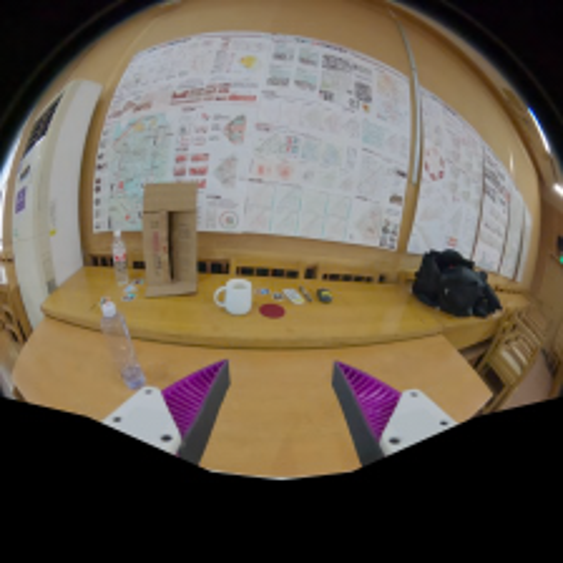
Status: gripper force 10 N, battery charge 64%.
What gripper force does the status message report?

10 N

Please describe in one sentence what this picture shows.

A wide-angle view shows a two-fingered gripper facing a wooden surface that holds a white mug, clear bottles, a cardboard box and a black bag, with large printed posters on the wall behind.

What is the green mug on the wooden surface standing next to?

The mug is white, not green; it stands near a dark red disc.

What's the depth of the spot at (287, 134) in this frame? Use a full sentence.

In camera coordinates, the spot at (287, 134) has a depth of 81.4 cm.

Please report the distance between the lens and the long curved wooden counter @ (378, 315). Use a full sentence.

Along the camera's viewing axis, the long curved wooden counter @ (378, 315) is 81.9 cm out.

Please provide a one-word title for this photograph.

Workspace

